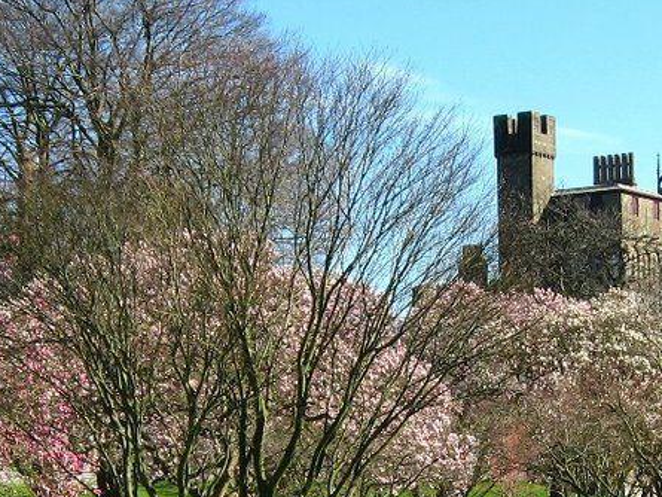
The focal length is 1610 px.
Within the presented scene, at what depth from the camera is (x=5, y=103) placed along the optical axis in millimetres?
41213

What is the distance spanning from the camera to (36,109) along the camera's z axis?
135 ft

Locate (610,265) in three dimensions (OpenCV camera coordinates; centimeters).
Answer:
(1346, 84, 7827)

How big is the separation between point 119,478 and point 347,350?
24.8ft

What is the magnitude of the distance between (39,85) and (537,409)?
1505 cm

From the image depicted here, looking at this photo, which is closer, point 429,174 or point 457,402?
point 429,174

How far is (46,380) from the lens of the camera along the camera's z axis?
921 inches

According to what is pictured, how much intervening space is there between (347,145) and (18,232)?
184 inches

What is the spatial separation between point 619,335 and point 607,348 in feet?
6.34

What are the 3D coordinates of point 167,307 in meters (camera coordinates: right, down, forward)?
(-2.23, 0.80, 21.92)

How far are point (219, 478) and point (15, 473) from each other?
457cm

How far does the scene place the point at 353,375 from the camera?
2122 centimetres

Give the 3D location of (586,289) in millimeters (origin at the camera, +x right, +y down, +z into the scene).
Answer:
(11600, 1871, 73647)

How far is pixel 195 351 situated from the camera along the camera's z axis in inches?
875

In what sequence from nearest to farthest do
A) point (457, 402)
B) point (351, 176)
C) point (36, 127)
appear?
point (351, 176) → point (457, 402) → point (36, 127)

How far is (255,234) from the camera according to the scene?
2136cm

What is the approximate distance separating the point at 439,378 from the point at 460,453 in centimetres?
1257

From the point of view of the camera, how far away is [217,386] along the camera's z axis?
892 inches

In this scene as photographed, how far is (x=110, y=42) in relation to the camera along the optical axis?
41.7 meters

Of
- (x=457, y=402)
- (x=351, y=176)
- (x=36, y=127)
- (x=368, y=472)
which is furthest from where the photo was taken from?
(x=36, y=127)

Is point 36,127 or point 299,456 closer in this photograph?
point 299,456

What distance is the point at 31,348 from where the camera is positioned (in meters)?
23.9

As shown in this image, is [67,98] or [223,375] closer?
[223,375]
